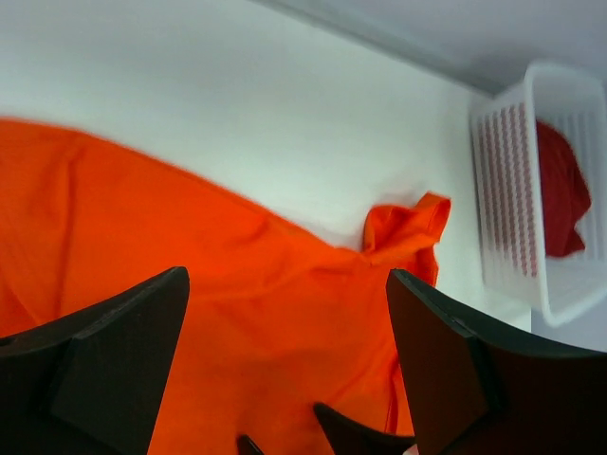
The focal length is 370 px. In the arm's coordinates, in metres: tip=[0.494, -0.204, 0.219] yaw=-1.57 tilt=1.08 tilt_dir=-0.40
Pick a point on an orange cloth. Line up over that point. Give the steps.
Orange cloth: pixel (287, 331)
Going straight down, the gripper lands at: (156, 266)
Offset right in the picture ≈ 0.129 m
Offset up in the picture ≈ -0.066 m
Picture right, in the arm's axes = (cos(yaw), sin(yaw)) = (cos(-1.57), sin(-1.57)) = (0.001, -1.000)
Picture up, in the arm's axes = (-sin(yaw), cos(yaw)) = (1.000, 0.001)
Move = offset right × picture right + offset up × picture up = 0.129 × (0.001, -1.000) + (-0.066) × (1.000, 0.001) = (-0.066, -0.129) m
New position = tip + move = (0.494, -0.204) + (-0.066, -0.129) = (0.428, -0.333) m
Distance to move = √((-0.066)² + (-0.129)²) = 0.145 m
Lined up to begin with (within 0.02 m)? 0.145 ≥ 0.02, so no
